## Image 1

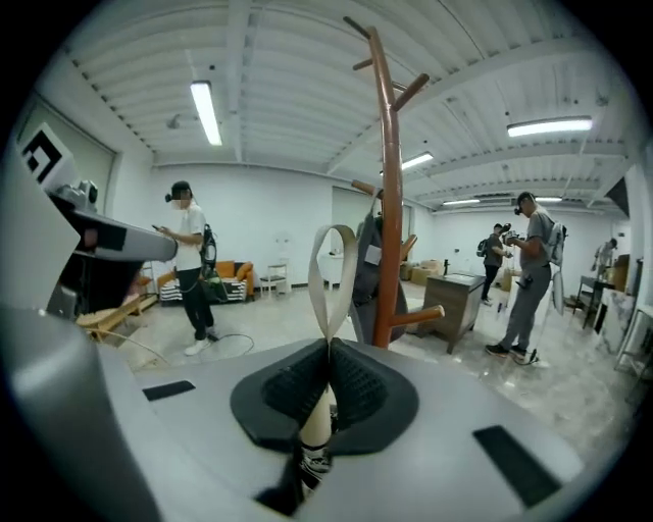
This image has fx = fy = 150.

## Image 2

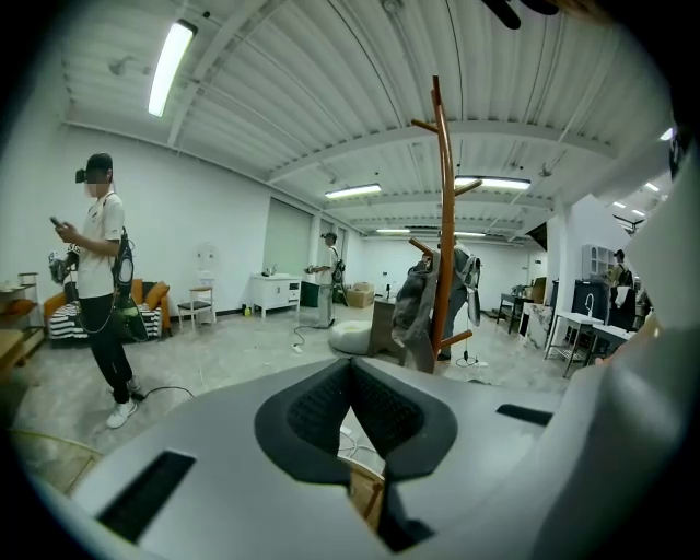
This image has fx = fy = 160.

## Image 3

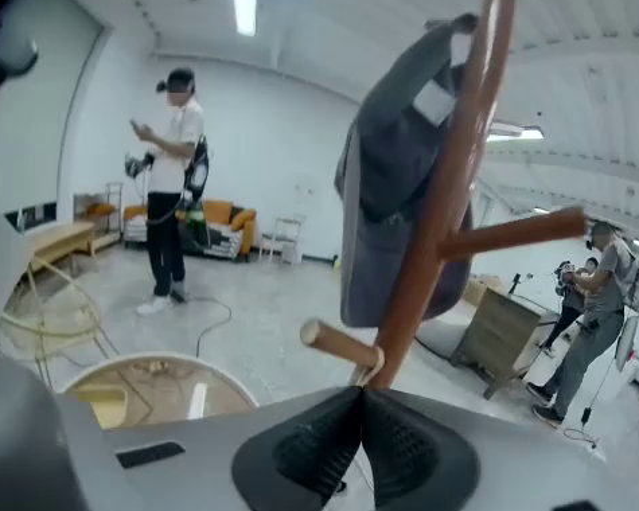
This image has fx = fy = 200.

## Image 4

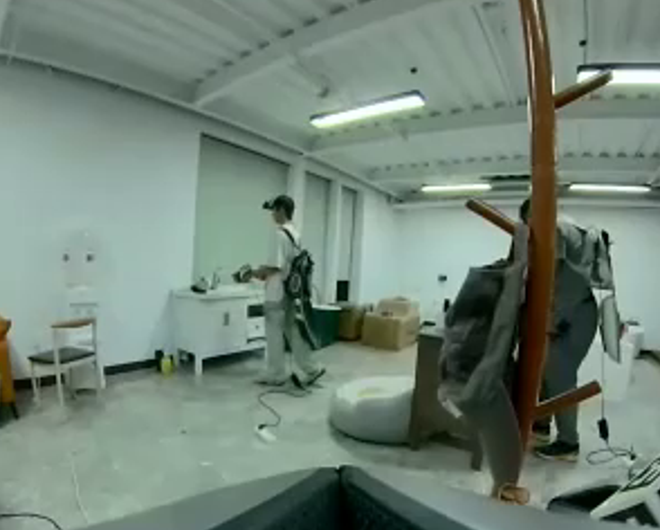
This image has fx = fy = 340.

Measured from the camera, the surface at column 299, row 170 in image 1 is 3.62 meters away.
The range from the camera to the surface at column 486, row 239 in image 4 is 6.15 meters.
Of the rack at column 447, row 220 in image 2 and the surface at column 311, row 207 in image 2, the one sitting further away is the surface at column 311, row 207 in image 2.
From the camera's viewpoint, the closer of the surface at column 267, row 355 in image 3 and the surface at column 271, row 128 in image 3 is the surface at column 267, row 355 in image 3.
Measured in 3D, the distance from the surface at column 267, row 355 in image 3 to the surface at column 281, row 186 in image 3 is 3.09 meters.
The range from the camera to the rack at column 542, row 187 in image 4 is 0.40 meters.
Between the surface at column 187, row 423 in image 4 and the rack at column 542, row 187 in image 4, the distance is 2.79 meters.
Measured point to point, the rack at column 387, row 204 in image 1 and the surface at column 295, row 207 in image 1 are 4.10 meters apart.
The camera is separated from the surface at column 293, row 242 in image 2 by 4.95 meters.
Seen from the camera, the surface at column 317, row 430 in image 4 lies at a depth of 2.46 meters.
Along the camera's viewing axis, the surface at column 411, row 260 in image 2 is 6.42 meters out.
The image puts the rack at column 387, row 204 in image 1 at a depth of 0.26 meters.
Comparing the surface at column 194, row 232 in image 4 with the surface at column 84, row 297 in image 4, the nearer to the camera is the surface at column 84, row 297 in image 4.
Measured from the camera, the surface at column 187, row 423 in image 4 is 2.40 meters away.
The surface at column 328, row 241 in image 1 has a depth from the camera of 4.60 meters.
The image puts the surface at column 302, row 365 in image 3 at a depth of 1.35 meters.
